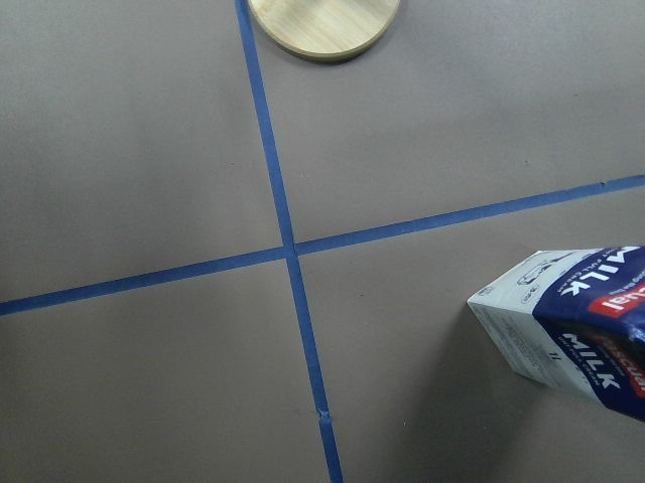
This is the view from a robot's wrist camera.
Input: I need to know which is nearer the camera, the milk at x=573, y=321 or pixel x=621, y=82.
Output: milk at x=573, y=321
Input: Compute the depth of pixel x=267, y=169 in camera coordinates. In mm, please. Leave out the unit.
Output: 375
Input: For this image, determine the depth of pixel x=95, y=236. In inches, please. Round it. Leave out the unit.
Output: 14
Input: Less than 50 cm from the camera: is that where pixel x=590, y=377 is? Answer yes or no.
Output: Yes
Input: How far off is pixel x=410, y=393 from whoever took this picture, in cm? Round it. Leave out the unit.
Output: 37
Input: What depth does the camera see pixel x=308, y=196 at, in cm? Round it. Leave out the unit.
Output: 38
